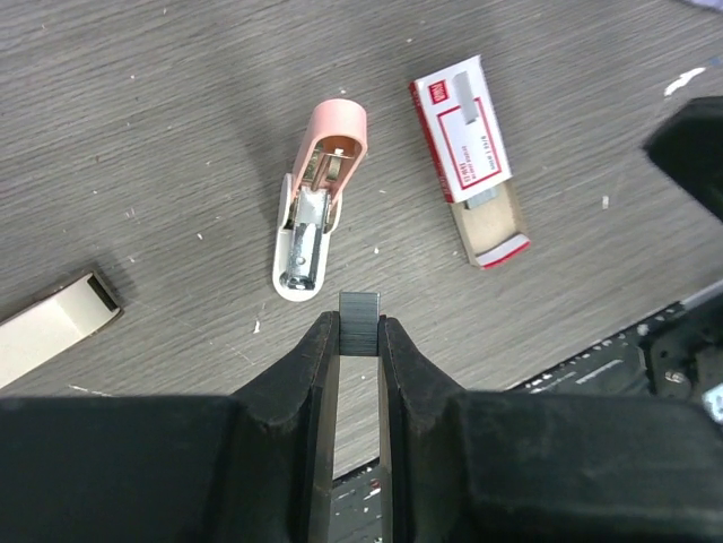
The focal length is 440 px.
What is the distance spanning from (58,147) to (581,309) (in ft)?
1.044

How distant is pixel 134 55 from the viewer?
19.9 cm

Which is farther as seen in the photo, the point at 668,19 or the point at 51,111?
the point at 668,19

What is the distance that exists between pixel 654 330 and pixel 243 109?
1.053ft

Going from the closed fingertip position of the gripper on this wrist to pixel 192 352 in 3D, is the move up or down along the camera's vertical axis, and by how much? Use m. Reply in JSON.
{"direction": "down", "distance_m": 0.026}

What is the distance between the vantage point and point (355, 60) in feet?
0.740

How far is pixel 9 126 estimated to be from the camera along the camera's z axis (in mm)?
193

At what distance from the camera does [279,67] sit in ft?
0.711

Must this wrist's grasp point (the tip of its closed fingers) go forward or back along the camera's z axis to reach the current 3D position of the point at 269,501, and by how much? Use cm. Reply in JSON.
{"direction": "back", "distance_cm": 9.8}

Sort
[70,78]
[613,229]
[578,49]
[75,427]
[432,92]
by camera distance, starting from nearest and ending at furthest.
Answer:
[75,427] → [70,78] → [432,92] → [578,49] → [613,229]

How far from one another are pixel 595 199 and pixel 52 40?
30.6 centimetres

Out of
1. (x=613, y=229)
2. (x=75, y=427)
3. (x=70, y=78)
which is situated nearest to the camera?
(x=75, y=427)

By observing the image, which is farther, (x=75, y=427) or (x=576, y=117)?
(x=576, y=117)

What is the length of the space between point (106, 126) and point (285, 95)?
84 millimetres

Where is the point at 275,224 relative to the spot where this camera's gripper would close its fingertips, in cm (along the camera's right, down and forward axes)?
(-4.4, -4.3, 8.5)

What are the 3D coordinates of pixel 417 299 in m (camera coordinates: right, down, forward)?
(0.033, 0.016, 0.267)

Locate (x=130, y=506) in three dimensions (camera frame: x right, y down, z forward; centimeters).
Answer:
(-1.6, 1.6, 2.9)

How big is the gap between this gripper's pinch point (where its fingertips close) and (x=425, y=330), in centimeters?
13.2

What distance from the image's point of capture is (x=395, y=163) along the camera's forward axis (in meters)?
0.244

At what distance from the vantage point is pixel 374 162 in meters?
0.241

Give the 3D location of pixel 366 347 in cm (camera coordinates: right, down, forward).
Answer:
(0.1, 2.3, 14.0)

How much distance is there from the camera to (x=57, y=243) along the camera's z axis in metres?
0.208

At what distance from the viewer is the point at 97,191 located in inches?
8.18

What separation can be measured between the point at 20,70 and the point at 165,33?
0.206 ft

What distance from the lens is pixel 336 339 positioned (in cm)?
12.2

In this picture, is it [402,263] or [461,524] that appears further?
[402,263]

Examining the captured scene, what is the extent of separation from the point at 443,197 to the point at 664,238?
17.6cm
